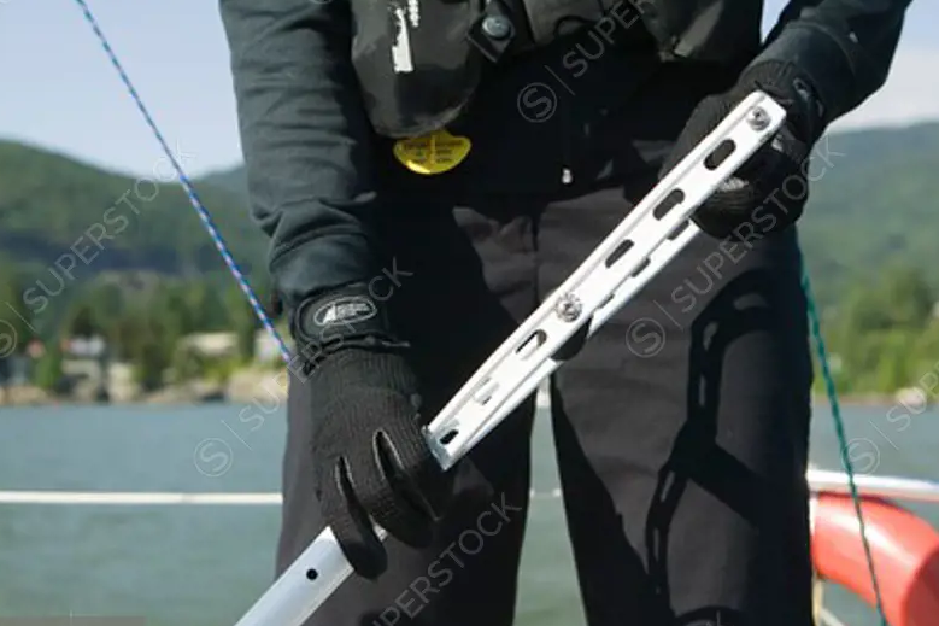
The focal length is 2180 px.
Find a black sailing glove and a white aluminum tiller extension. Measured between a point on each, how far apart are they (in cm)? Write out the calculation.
Black sailing glove: pixel (367, 431), depth ~ 145.3 cm
White aluminum tiller extension: pixel (447, 443), depth ~ 146.7 cm
Offset across the image ~ 5.4 cm
Depth offset = 146.7 - 145.3 = 1.4 cm
Total distance = sqrt(offset across the image**2 + depth offset**2) = sqrt(5.4**2 + 1.4**2) = 5.6 cm
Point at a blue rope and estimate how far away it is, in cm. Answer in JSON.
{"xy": [864, 540], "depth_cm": 186.2}
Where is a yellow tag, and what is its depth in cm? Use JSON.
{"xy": [432, 151], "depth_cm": 156.9}
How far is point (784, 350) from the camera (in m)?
1.53
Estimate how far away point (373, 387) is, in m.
1.48
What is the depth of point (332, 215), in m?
1.52
